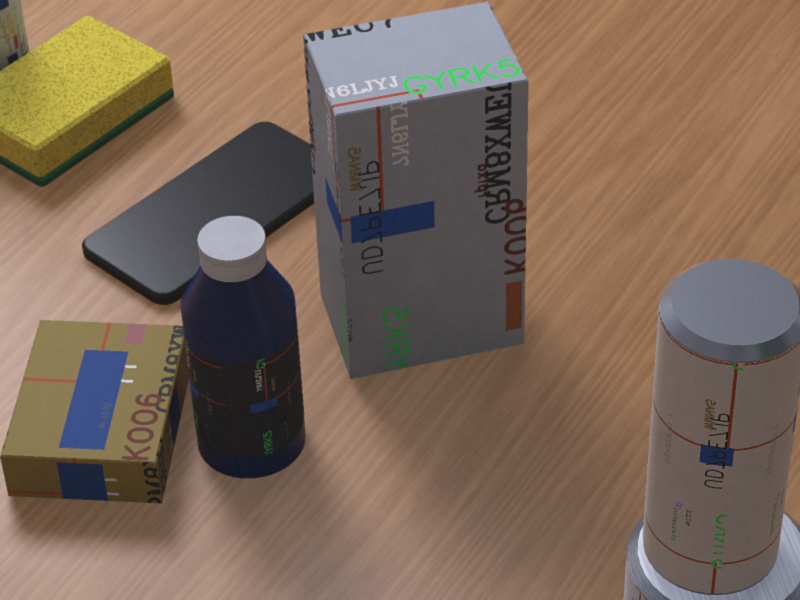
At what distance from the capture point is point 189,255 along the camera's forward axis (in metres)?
1.186

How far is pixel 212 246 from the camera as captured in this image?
3.305 ft

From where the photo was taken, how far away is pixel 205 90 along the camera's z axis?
1301 millimetres

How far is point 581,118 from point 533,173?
0.181 ft

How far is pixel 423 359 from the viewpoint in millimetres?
1130

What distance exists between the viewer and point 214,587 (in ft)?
3.385

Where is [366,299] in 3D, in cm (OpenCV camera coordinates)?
(-1.6, 0.0, 109.3)

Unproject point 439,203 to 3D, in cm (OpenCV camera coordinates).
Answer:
(1.8, -4.5, 106.4)

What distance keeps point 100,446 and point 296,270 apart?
0.175 meters

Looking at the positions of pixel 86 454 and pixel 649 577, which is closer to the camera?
pixel 649 577

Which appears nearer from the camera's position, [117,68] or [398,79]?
[398,79]

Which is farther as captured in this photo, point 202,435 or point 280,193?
point 280,193

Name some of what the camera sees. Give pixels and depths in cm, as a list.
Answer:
- sponge (76, 97): 125.3 cm
- box (419, 186): 105.4 cm

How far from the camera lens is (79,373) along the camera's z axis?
109.4 centimetres

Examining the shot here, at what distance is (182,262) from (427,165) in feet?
0.621

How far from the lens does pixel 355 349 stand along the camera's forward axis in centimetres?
111.4

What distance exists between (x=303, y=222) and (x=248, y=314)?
0.673 feet

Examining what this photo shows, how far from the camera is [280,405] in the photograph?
1.056m
